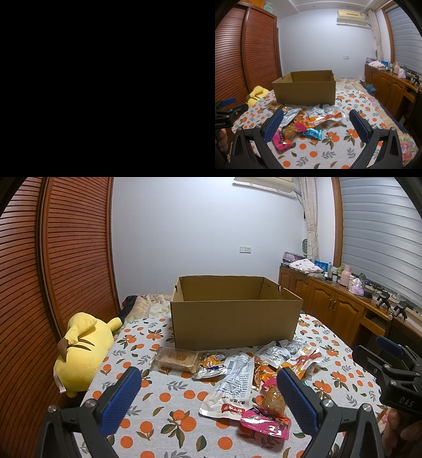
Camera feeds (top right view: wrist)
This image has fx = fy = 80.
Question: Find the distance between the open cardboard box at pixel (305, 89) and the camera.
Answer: roughly 13.4 inches

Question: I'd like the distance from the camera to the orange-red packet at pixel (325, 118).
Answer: roughly 10.3 inches

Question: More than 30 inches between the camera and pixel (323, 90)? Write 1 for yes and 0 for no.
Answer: 0

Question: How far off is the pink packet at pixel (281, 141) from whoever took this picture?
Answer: roughly 6.8 inches

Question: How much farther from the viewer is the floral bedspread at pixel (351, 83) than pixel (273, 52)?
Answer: roughly 8.4 inches

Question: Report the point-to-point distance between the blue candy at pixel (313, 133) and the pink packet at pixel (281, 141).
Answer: roughly 3.8 inches

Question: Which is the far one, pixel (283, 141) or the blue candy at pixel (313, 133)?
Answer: the blue candy at pixel (313, 133)

